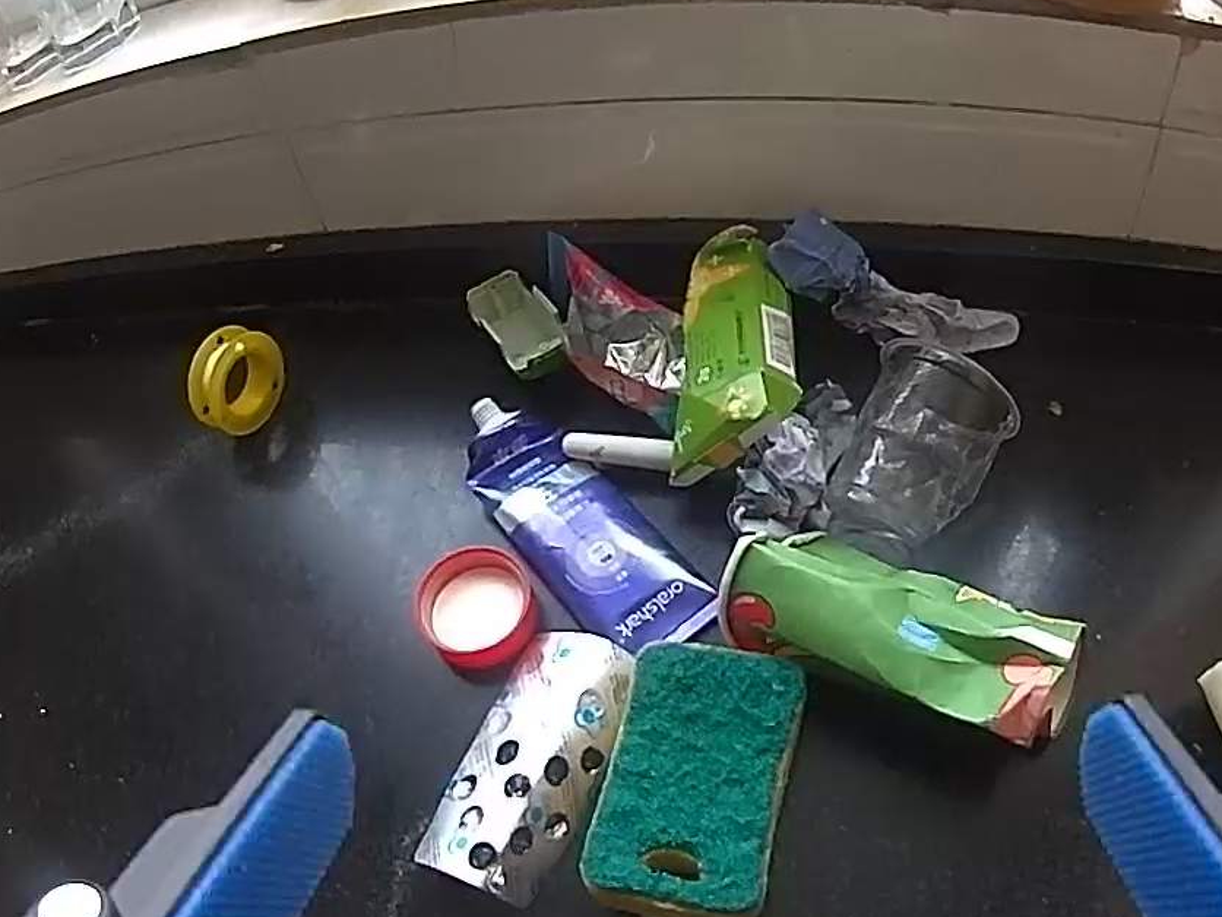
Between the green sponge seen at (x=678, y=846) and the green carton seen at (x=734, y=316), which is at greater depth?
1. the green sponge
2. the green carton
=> 2.
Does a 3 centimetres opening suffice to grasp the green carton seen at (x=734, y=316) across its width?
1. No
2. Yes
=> 1.
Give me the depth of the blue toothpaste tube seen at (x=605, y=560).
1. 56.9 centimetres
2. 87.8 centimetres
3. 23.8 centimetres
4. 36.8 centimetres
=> 4.
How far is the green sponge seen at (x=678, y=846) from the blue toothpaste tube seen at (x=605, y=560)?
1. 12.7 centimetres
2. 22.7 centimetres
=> 1.
